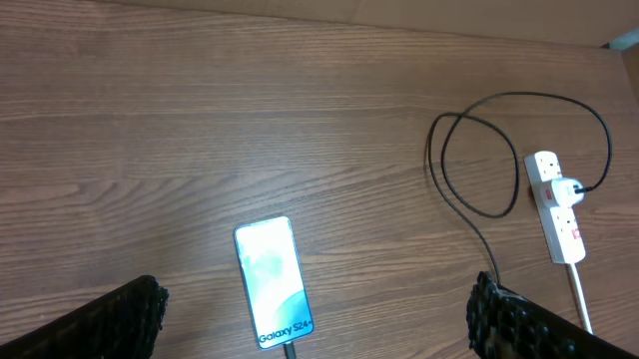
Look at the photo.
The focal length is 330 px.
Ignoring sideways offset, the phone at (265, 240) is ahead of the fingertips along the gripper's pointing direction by 28.3 centimetres.
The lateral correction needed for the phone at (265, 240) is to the left.
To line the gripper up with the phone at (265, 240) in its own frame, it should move 7.4 centimetres to the left and 19.2 centimetres down.
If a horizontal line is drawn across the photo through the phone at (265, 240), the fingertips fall below it.
